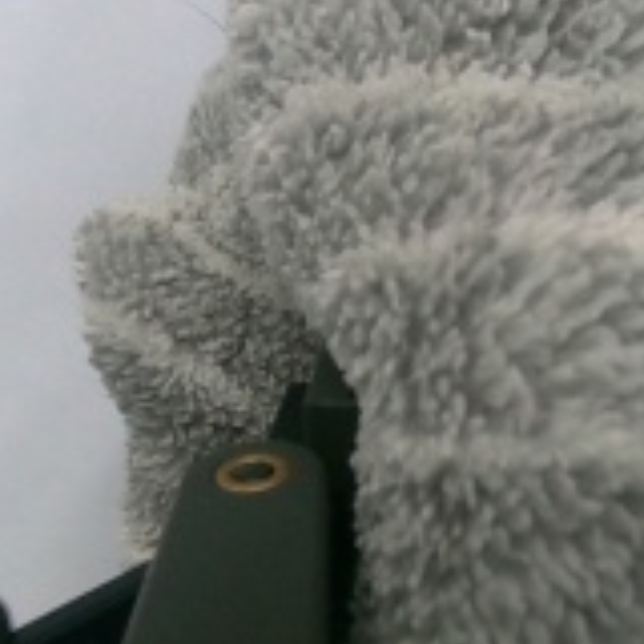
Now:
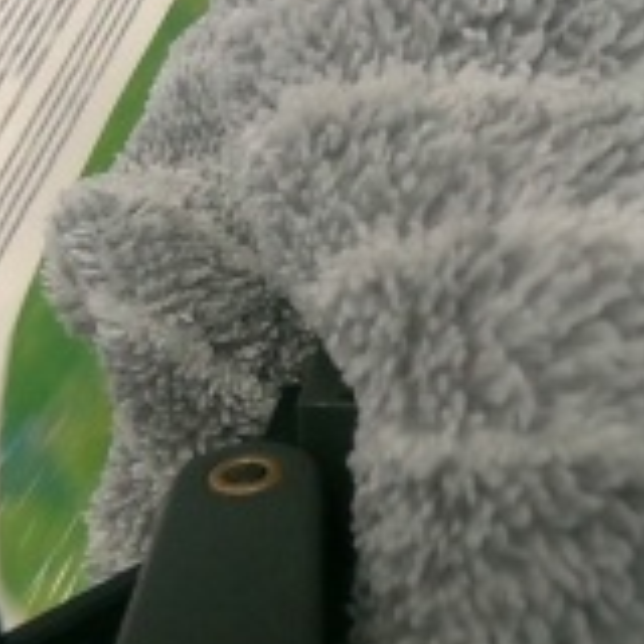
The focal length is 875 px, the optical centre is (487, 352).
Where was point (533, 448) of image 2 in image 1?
moved
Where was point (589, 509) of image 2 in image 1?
moved
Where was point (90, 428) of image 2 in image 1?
out of view
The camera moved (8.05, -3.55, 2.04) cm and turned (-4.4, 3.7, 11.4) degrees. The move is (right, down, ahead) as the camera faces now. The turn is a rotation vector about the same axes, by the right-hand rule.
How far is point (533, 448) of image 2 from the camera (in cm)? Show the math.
Match in image 1: it moved, so can't triangulate
Depth by eye: about 6.9 cm
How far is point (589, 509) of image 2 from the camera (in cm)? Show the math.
Match in image 1: it moved, so can't triangulate
Depth by eye: about 6.7 cm
